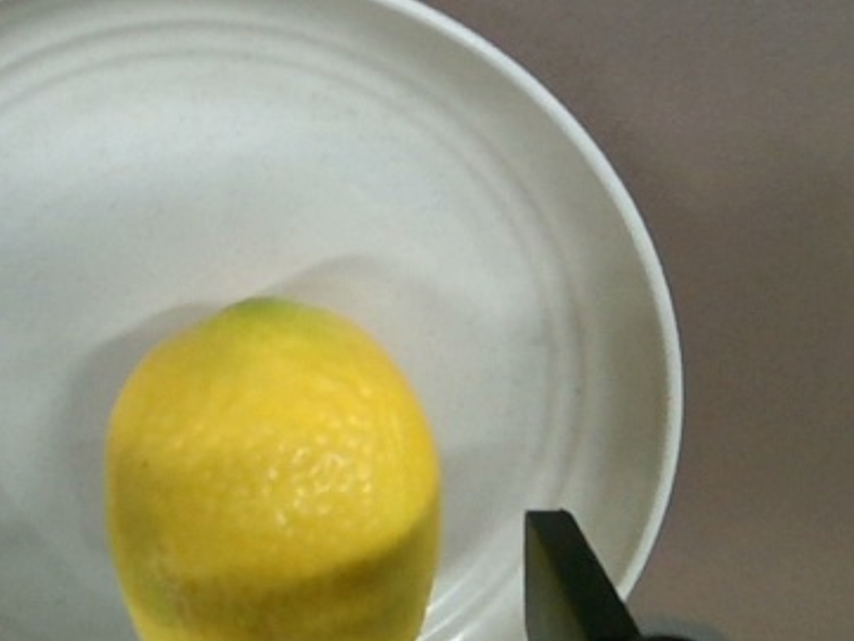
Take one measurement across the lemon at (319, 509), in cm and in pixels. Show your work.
Physical span ≈ 6.4 cm
Endpoints: (107, 509), (438, 509)
Span in the image = 438 − 107 = 331 px
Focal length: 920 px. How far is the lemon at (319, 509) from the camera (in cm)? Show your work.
Depth = focal length × physical span / span in the image = 920 × 6.4 / 331 = 17.8 cm
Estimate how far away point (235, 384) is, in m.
0.170
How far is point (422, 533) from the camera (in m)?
0.176
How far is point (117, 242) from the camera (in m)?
0.184
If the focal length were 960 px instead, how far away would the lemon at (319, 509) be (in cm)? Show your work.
Depth = focal length × physical span / span in the image = 960 × 6.4 / 331 = 18.6 cm
